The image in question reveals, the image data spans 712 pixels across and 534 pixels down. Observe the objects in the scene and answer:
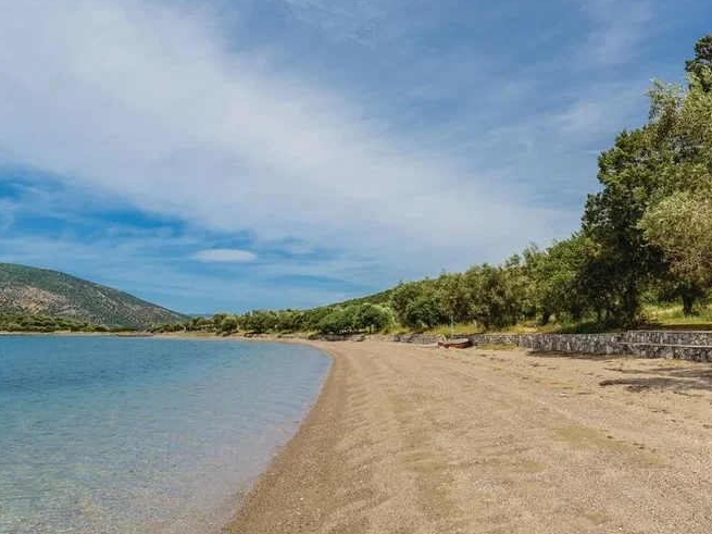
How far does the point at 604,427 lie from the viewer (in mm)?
13665

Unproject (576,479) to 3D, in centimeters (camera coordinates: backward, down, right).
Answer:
(-967, 392, 409)

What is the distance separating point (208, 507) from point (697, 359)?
26.9m

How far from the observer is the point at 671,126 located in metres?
33.9

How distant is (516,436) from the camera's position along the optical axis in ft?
44.0

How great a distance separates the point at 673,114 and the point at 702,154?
293 inches

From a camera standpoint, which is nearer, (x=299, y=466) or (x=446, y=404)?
(x=299, y=466)

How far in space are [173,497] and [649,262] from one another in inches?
1689

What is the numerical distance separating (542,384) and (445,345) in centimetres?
3842

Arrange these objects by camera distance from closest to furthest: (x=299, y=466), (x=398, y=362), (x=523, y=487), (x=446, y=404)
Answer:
(x=523, y=487), (x=299, y=466), (x=446, y=404), (x=398, y=362)

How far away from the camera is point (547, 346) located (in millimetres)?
45244

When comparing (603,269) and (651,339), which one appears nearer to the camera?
(651,339)

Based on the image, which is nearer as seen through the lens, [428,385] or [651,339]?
[428,385]

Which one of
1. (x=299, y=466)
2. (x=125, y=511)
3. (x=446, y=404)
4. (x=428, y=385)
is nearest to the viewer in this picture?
(x=125, y=511)

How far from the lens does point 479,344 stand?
60.3 metres

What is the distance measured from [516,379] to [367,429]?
1133 cm

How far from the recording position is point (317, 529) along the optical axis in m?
9.21

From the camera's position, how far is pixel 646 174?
4020cm

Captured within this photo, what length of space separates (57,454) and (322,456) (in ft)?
29.0

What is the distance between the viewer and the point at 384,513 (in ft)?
30.0

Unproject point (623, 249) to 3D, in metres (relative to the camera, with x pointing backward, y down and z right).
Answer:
(-43.07, -1.41, 21.96)

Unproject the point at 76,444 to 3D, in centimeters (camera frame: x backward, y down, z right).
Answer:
(-1862, 617, -971)

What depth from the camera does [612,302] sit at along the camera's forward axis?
49.2 metres
